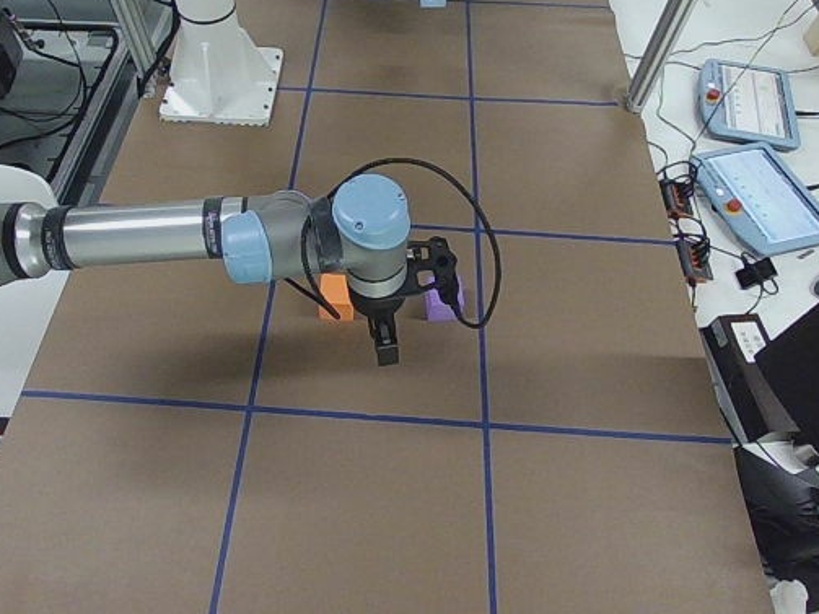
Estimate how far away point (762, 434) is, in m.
1.077
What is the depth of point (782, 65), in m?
1.689
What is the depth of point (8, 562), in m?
0.888
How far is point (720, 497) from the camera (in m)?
0.936
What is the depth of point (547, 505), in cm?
93.0
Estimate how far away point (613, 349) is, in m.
1.081
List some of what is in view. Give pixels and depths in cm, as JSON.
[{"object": "purple foam block", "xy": [440, 313], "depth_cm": 110.0}]
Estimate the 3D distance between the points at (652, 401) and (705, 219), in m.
0.550
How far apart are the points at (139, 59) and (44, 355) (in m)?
0.707
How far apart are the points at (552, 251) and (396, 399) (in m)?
0.443
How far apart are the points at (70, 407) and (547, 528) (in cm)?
79.7
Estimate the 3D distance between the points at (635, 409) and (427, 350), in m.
0.363
